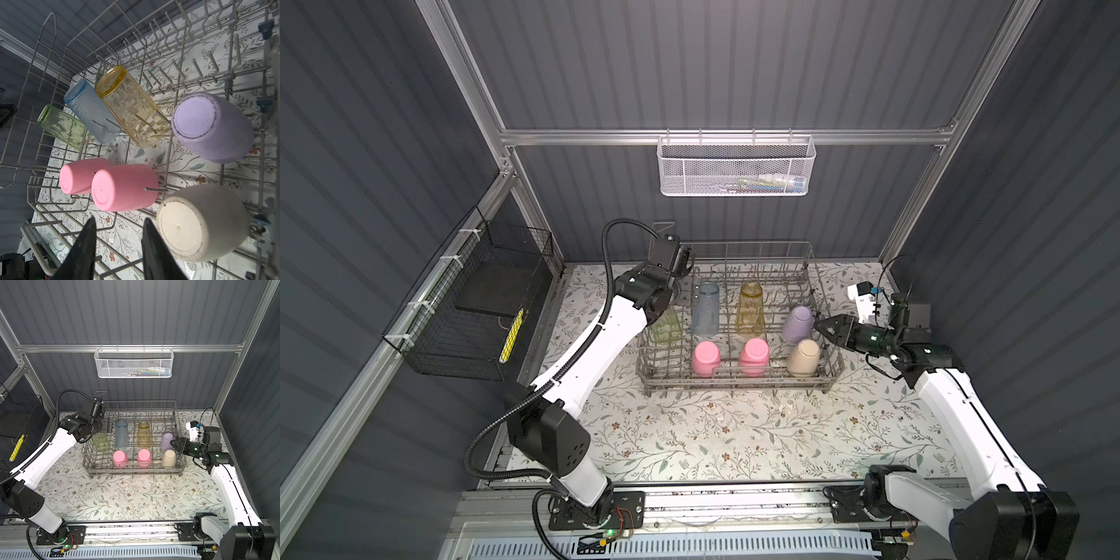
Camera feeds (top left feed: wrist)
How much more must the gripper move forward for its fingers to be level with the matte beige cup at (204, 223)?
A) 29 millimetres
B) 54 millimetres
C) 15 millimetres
A)

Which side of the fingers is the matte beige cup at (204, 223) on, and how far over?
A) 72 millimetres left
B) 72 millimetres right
B)

